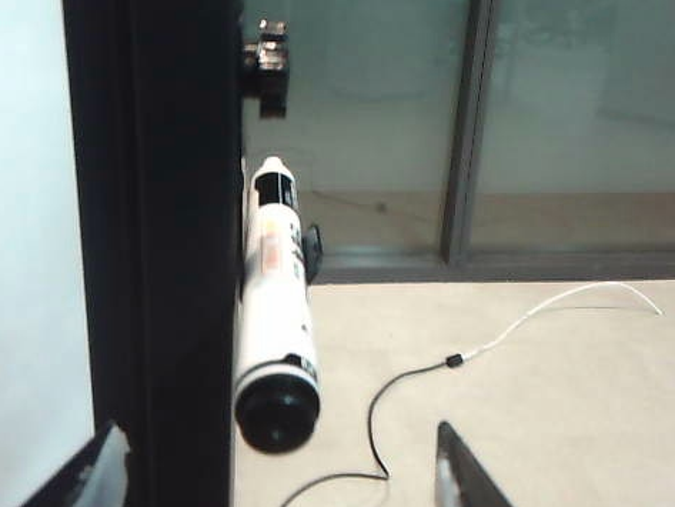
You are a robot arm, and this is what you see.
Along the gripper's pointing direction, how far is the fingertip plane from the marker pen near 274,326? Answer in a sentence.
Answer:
The fingertips would draw level with the marker pen near 274,326 after a forward move of 31 mm.
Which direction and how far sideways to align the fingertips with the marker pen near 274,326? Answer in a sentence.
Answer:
To be in line with the marker pen near 274,326, the fingertips should slide 5 mm left.
